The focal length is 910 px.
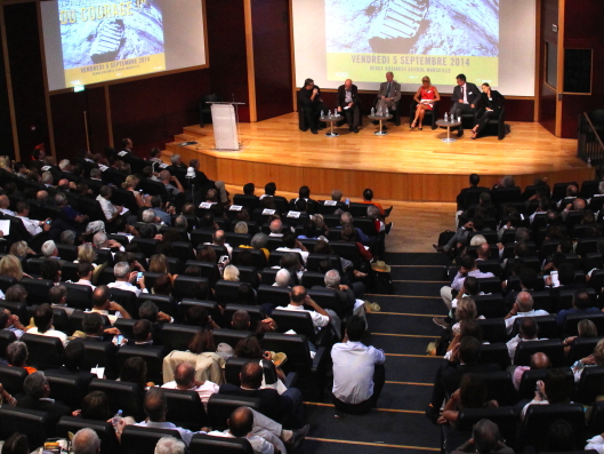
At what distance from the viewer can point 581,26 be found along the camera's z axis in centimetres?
1497

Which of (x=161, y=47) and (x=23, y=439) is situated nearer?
(x=23, y=439)

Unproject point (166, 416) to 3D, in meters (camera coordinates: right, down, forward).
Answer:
(-0.83, 1.16, 5.69)

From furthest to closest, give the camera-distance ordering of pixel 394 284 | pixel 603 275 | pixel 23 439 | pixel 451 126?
1. pixel 451 126
2. pixel 394 284
3. pixel 603 275
4. pixel 23 439

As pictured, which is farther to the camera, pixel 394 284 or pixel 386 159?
pixel 386 159

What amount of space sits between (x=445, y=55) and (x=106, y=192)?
25.5ft

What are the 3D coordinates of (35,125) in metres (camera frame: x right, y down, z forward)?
(-4.56, -1.75, 15.69)

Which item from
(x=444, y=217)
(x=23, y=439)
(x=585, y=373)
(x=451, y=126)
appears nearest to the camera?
(x=23, y=439)

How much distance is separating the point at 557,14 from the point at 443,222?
15.6 ft

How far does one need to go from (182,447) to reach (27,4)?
1219cm

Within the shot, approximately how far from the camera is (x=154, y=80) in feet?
56.1

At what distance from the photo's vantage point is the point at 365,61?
17.5 meters

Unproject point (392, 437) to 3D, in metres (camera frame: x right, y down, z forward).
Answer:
(0.67, 1.56, 6.80)

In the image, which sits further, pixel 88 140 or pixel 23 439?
pixel 88 140

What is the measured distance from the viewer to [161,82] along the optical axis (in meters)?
17.2

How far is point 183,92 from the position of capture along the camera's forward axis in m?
17.6

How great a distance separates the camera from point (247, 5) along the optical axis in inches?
675

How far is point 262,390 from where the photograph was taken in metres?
5.85

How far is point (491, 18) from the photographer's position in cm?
1636

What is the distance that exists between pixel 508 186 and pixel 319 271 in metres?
3.99

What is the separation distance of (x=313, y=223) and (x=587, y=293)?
3634 millimetres

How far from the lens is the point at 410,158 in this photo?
574 inches

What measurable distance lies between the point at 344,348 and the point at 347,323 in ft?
0.62
